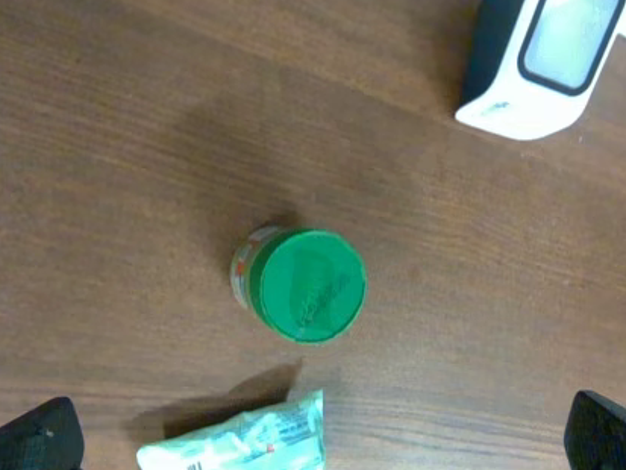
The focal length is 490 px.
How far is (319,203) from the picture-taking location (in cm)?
36.8

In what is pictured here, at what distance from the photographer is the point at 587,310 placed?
47.5 centimetres

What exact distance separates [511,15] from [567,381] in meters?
0.341

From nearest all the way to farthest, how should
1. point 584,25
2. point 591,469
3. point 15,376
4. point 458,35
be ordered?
point 591,469, point 15,376, point 584,25, point 458,35

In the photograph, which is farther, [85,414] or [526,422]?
[526,422]

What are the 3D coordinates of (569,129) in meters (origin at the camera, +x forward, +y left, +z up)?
(0.454, -0.240, 0.099)

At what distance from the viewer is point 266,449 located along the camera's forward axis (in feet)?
1.080

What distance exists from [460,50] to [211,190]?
0.236 m

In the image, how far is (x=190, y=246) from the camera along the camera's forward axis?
0.336 m

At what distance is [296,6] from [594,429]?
1.117 ft

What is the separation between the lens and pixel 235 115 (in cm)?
34.3

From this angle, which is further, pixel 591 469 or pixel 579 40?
pixel 579 40

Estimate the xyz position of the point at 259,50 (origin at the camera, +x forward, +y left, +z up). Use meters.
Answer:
(0.347, 0.037, 0.128)

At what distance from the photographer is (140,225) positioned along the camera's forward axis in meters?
0.324

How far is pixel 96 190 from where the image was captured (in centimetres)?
31.4

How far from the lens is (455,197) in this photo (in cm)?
41.2

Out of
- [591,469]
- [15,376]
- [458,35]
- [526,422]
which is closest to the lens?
[591,469]

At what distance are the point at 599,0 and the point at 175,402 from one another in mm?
415

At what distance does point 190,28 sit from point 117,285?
176 mm

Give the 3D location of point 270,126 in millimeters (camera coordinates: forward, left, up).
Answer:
(352, 30, 77)

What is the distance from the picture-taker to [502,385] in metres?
0.440

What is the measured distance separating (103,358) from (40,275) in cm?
6.6

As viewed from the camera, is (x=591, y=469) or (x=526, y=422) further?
(x=526, y=422)
